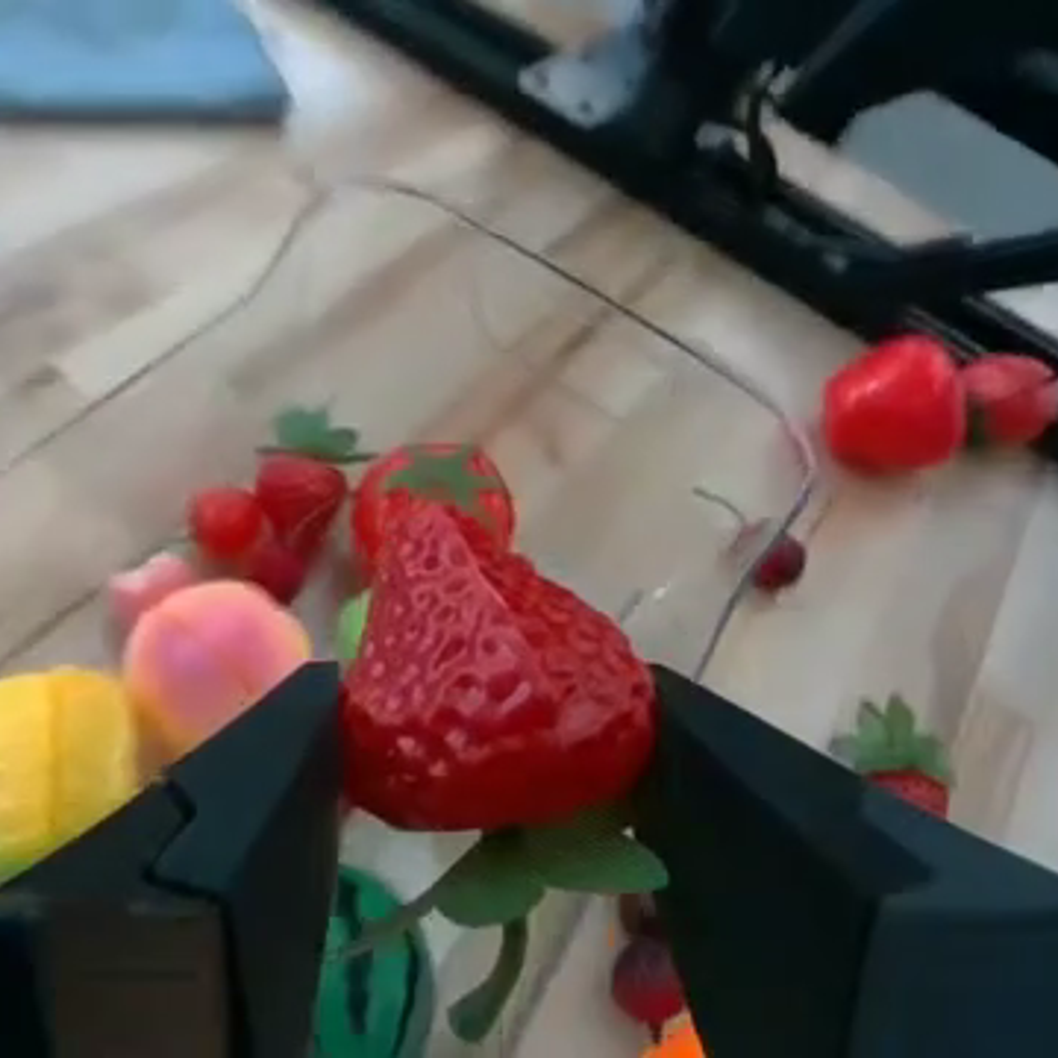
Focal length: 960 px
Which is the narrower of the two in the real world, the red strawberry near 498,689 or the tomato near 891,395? red strawberry
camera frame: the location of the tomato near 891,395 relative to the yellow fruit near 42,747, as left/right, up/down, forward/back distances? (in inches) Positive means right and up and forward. (11.9, 4.5, 7.3)
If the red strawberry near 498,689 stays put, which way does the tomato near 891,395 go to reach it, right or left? left
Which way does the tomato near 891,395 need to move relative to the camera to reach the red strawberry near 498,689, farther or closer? closer
